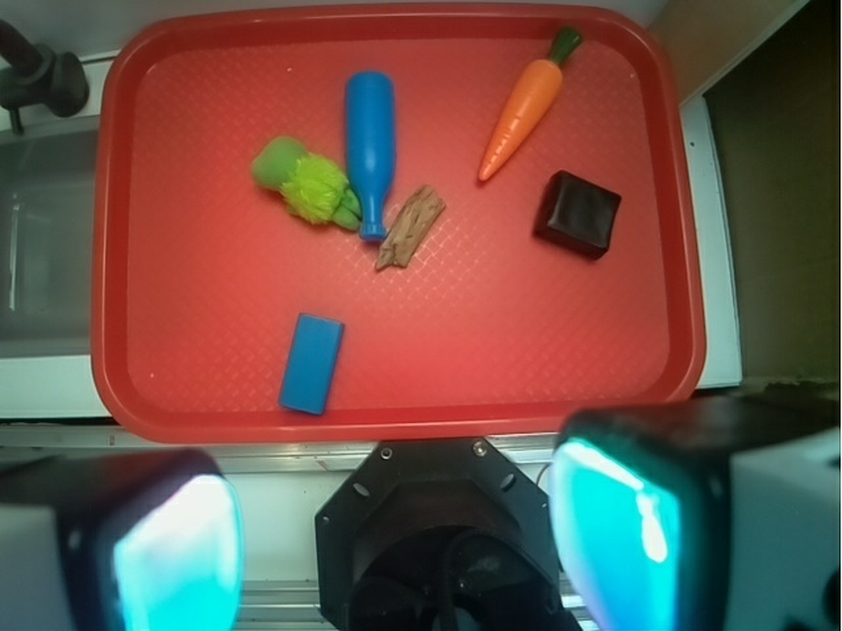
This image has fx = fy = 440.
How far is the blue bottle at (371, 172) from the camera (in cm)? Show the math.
Real size: about 10.9 cm
Opposite edges: (371, 71), (371, 241)
Apparent size = 241 - 71 = 170 px
Distance = focal length * real size / apparent size = 440 * 10.9 / 170 = 28.2 cm
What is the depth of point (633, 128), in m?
0.298
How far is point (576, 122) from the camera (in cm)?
29.6
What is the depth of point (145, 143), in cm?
28.7
